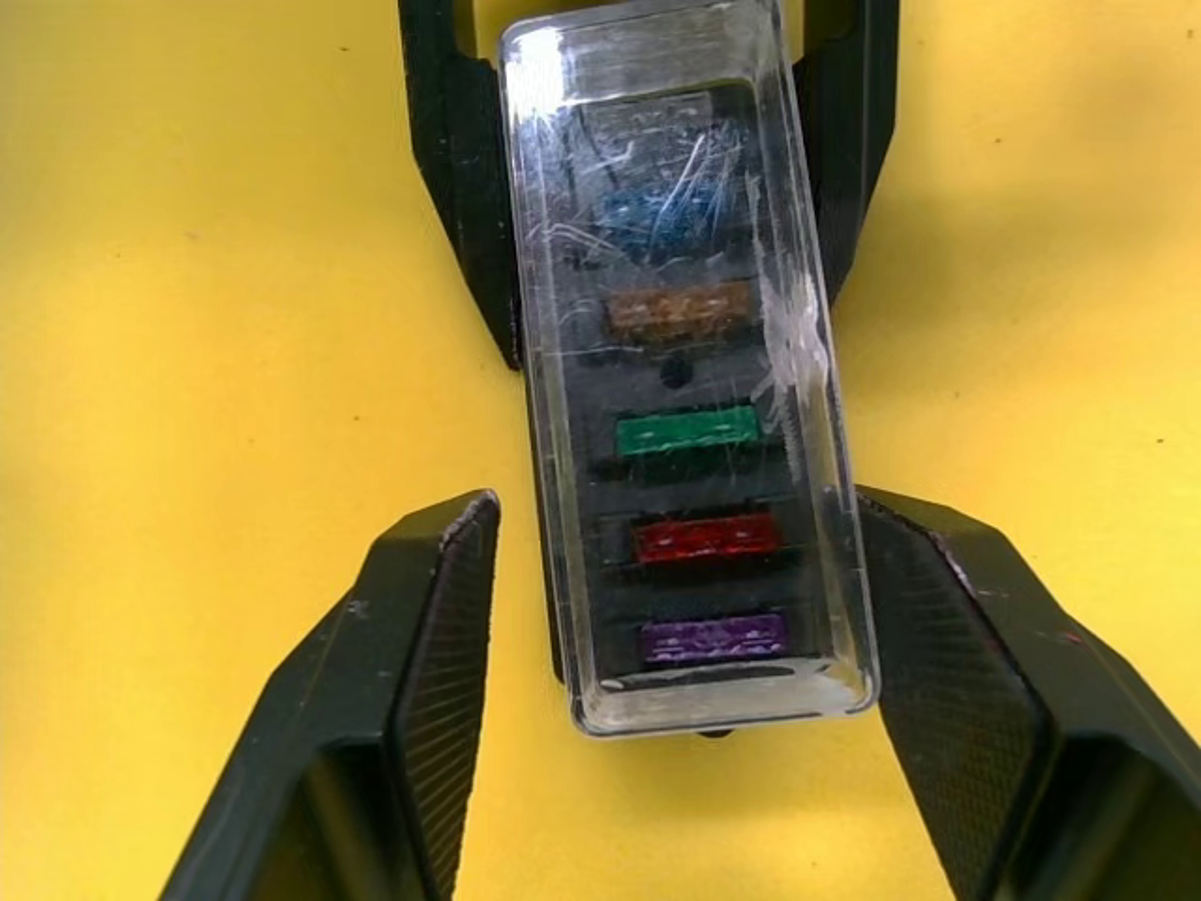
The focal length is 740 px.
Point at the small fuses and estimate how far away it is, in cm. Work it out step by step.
Location: (689, 428)
Edge pixels: (616, 438), (756, 423)
Apparent span = √((756 - 616)² + (438 - 423)²) = 141 px
Physical span ≈ 1.9 cm
Depth = focal length × physical span / apparent span = 740 × 1.9 / 141 = 10.0 cm
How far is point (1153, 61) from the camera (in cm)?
13.6
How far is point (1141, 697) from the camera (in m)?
0.06
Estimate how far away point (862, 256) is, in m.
0.13
